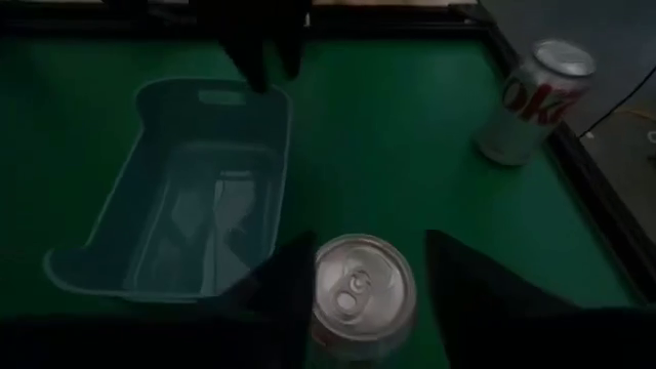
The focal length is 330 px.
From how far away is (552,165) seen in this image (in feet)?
1.279

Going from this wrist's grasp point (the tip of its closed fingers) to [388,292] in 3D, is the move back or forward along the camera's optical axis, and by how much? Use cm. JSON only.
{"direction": "forward", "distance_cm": 5.5}

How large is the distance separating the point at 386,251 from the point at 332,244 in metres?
0.029

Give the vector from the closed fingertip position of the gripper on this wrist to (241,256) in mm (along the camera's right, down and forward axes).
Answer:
(-90, 45, 195)

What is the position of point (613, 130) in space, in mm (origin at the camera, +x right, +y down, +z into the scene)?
(1553, -305, 1790)

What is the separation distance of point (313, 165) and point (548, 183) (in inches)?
10.52

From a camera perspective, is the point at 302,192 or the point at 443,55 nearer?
the point at 302,192

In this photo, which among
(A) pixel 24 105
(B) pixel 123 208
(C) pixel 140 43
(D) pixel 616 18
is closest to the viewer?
(B) pixel 123 208

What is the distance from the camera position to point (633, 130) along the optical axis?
178.9 centimetres

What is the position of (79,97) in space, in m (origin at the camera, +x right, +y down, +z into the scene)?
(-0.313, -0.112, 0.415)

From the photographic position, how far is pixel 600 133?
1.781m

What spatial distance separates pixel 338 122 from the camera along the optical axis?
414 mm

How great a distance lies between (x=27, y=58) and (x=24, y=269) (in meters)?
0.336

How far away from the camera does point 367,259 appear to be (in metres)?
0.174

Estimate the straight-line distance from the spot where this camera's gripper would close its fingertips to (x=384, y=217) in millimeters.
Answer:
233

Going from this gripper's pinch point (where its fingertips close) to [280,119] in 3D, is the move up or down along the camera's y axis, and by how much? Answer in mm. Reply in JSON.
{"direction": "up", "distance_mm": 89}

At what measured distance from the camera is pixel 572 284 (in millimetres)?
305

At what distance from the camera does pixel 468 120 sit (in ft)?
1.405

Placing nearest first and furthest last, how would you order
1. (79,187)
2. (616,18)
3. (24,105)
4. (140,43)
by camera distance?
1. (79,187)
2. (24,105)
3. (140,43)
4. (616,18)

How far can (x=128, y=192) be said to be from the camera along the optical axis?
299 millimetres

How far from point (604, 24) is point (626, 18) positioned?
227 mm

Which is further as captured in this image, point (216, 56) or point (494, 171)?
point (216, 56)

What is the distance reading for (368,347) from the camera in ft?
0.509

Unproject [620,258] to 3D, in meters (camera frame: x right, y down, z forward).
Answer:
(0.282, 0.069, 0.317)

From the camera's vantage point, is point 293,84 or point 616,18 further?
point 616,18

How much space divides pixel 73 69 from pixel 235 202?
32.7 cm

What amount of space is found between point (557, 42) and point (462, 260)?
337 millimetres
